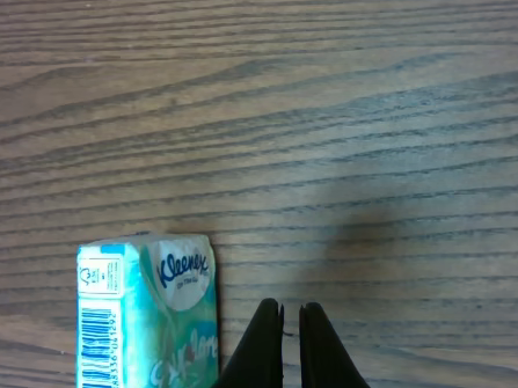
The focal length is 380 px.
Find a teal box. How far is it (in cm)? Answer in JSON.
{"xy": [147, 323], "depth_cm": 11.3}
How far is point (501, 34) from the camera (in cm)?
15.3
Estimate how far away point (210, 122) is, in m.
0.168
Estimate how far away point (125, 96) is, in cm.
17.6
